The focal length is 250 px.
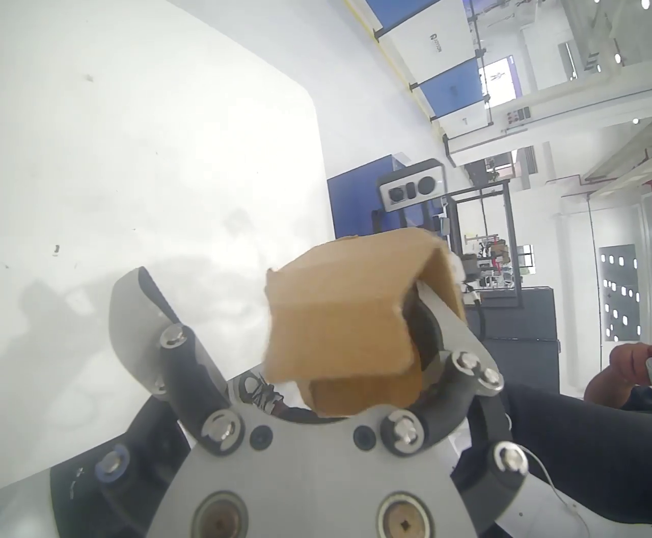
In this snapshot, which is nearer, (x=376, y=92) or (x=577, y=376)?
(x=376, y=92)

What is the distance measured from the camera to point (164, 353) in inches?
2.76

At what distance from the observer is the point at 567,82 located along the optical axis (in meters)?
3.738

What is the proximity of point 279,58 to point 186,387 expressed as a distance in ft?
7.095

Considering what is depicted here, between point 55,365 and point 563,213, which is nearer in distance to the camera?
point 55,365

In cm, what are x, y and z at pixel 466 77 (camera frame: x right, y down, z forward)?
(246.1, -314.1, 376.3)

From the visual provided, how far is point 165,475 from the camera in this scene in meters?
0.065

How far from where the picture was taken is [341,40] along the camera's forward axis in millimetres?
2337

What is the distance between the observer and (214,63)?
404mm

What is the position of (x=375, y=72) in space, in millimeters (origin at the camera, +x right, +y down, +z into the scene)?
(727, -2442, 2928)

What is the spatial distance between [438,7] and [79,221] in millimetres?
4316

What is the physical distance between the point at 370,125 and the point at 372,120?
112 mm

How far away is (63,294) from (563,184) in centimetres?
795.5

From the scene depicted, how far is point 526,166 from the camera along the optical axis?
18.389 ft

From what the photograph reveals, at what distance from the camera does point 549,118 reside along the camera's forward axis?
4.029 m

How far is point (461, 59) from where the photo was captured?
11.271 ft

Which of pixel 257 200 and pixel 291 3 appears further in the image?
pixel 291 3

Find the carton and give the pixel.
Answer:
(341, 316)
